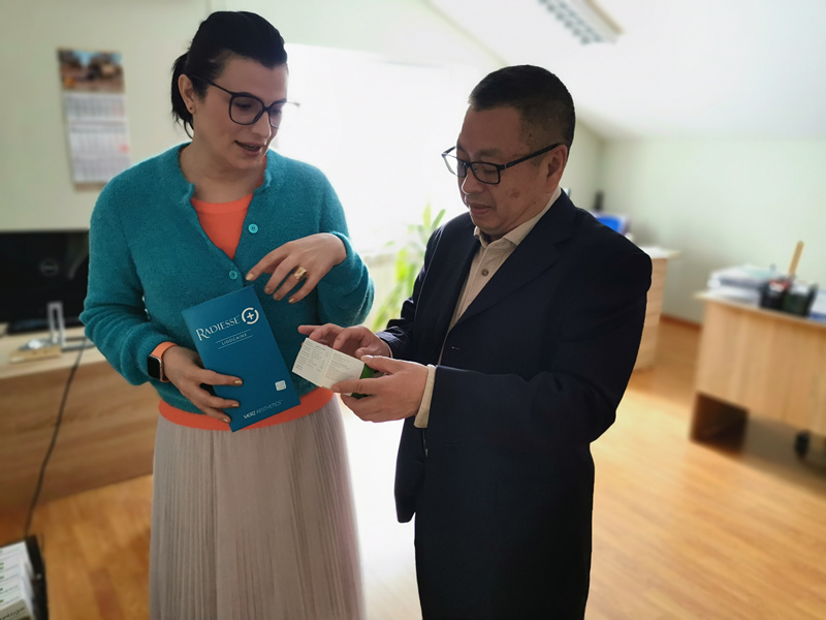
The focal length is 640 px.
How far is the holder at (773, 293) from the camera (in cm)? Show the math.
Edge pixels: (780, 276), (767, 308)
True span ≈ 15.6 cm
Span in the image = √((780 − 767)² + (308 − 276)²) = 35 px
Depth = focal length × true span / span in the image = 640 × 15.6 / 35 = 285.3 cm
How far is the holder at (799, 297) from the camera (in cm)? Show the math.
Edge pixels: (805, 282), (793, 314)
True span ≈ 15.1 cm
Span in the image = √((805 − 793)² + (314 − 282)²) = 34 px
Depth = focal length × true span / span in the image = 640 × 15.1 / 34 = 284.2 cm
